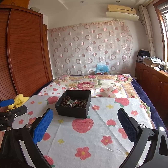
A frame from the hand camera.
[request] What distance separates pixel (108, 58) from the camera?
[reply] Around 1970 millimeters.
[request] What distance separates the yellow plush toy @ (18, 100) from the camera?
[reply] Around 522 millimeters.
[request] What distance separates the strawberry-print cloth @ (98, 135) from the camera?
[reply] Around 213 millimeters.
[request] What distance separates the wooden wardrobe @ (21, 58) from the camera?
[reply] Around 759 millimeters.
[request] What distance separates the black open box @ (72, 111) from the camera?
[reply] Around 283 millimeters.
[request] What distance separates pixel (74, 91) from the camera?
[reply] Around 392 millimeters.
